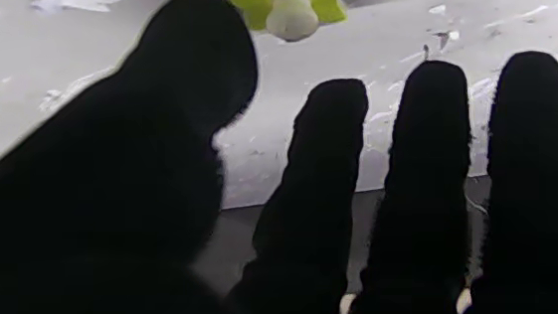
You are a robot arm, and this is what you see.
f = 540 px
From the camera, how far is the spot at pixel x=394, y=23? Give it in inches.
6.5 in.
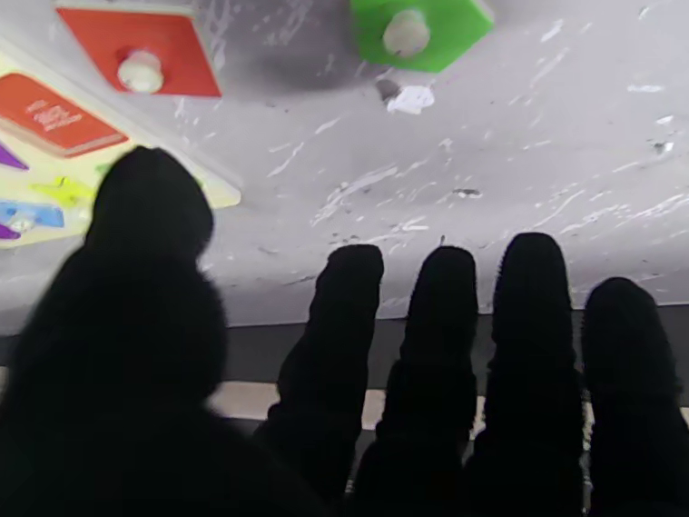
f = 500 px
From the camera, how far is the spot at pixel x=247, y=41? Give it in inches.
6.4 in.
